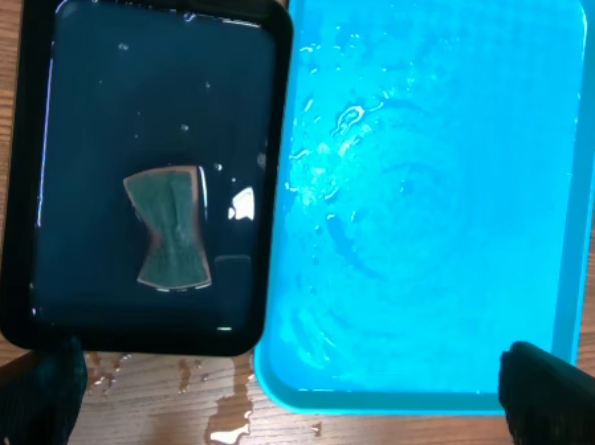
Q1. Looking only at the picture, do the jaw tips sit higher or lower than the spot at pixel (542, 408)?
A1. The jaw tips are higher in the picture.

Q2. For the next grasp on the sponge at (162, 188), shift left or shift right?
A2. Left, I think.

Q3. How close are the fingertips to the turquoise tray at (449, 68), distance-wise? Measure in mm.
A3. That's about 359 millimetres.

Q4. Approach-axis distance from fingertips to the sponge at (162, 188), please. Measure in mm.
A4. I'd say 220 millimetres.

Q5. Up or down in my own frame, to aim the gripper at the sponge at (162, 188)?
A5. Go down.

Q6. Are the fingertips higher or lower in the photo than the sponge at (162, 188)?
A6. In the photo, the fingertips appear lower than the sponge at (162, 188).

